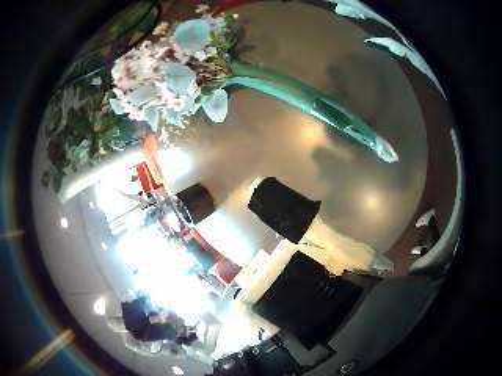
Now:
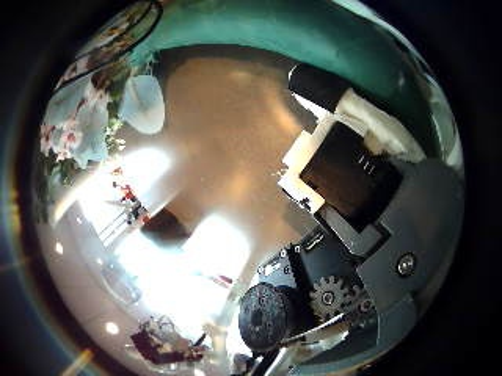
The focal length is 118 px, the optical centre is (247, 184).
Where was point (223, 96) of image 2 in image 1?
[263, 108]
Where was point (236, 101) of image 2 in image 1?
[268, 111]
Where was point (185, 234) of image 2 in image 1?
[213, 204]
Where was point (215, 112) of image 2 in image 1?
[259, 115]
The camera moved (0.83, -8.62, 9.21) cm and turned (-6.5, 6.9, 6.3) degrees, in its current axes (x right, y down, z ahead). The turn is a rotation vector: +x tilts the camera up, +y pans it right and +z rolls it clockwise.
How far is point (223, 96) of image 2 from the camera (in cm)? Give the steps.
Same point in image 1: (263, 108)
Lens distortion: too large to triangulate
Depth by eye ≈ 7.1 cm
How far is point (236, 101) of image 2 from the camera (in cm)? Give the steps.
Same point in image 1: (268, 111)
Lens distortion: too large to triangulate
Depth by eye ≈ 7.0 cm
